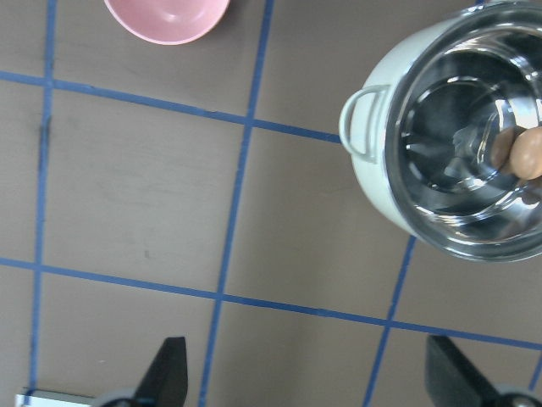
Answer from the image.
(1) How far is the beige knob at column 526, row 153 displaced sideways from the gripper fingers? Give it in centimeters. Roughly is fine.
Solution: Right by 25 cm
